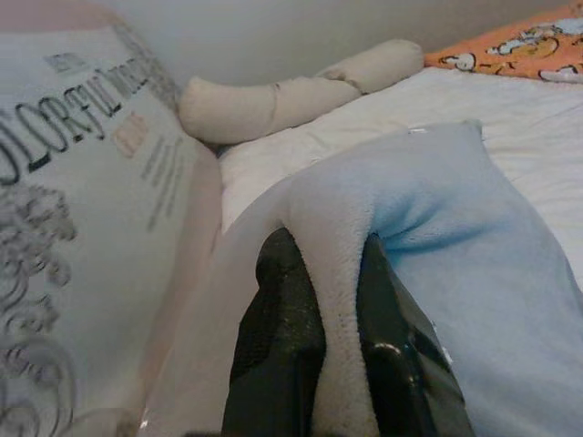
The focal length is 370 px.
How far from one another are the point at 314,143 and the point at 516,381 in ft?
2.74

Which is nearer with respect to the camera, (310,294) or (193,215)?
(310,294)

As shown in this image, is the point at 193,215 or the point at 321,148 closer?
the point at 193,215

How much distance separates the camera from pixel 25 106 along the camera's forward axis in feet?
1.24

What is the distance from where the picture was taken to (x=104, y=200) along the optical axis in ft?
1.34

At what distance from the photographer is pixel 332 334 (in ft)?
0.21

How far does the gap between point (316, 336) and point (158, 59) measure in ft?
3.84

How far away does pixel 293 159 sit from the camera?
2.788 feet

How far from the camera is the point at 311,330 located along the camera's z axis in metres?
0.06

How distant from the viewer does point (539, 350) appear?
95 millimetres

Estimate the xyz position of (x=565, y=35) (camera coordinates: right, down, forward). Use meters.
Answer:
(0.674, -0.458, 0.929)

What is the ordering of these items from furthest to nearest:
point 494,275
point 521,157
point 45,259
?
point 521,157 > point 45,259 > point 494,275

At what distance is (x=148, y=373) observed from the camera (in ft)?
1.08

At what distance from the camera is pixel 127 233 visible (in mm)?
415

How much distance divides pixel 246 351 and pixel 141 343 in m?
0.32

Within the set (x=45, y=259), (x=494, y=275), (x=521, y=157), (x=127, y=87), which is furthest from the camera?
(x=127, y=87)

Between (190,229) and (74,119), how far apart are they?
219 millimetres

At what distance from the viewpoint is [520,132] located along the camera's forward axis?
0.65 metres

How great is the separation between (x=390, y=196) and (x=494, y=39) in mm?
1256

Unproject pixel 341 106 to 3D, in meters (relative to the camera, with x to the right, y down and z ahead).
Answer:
(0.134, -0.318, 1.056)

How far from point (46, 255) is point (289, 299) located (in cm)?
29.5

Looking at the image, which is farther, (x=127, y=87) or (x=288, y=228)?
(x=127, y=87)

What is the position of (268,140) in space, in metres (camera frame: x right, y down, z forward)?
(-0.068, -0.214, 1.013)
